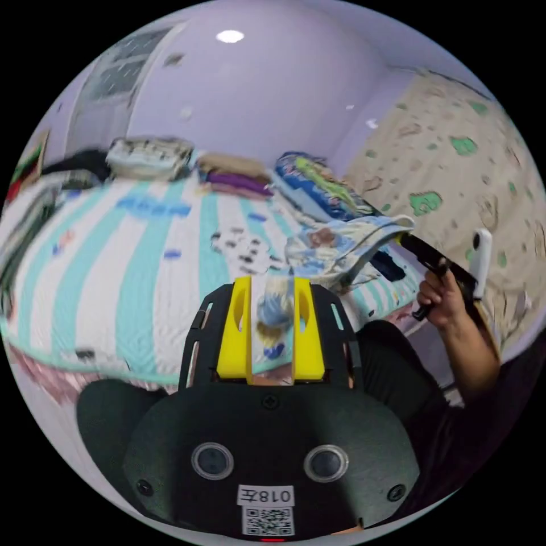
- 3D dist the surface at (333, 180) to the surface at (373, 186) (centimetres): 47
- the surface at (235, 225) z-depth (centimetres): 61
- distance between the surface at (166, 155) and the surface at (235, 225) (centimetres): 60
